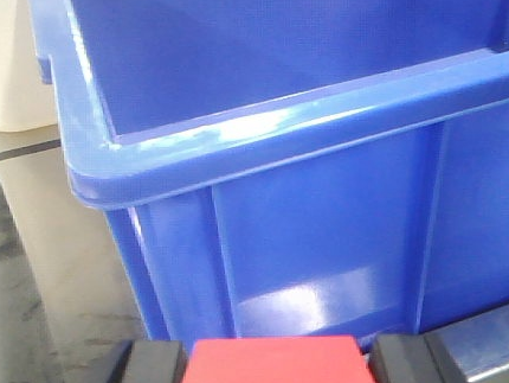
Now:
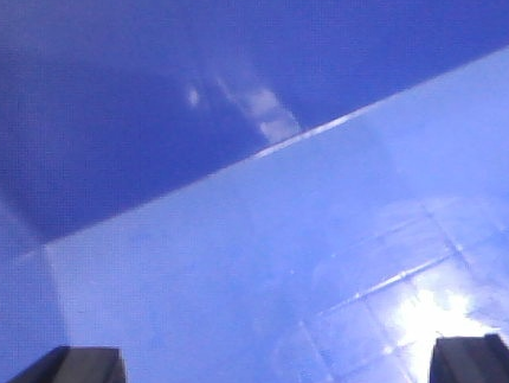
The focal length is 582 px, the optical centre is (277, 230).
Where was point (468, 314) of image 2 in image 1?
hidden
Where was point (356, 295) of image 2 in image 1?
hidden
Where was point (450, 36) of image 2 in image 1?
[388, 39]
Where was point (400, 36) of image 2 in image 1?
[355, 30]
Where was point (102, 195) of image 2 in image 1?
[156, 103]
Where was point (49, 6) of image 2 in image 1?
out of view
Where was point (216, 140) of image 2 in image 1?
[233, 80]
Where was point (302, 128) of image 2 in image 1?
[290, 86]
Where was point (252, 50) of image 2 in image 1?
[262, 17]
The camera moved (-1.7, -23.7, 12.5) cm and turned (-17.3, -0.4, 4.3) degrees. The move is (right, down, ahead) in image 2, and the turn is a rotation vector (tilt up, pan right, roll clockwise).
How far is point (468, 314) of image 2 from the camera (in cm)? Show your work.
In image 1: hidden, so can't triangulate
Depth ~ 30.2 cm
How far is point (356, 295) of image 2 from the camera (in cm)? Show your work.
In image 1: hidden, so can't triangulate
Depth ~ 31.5 cm
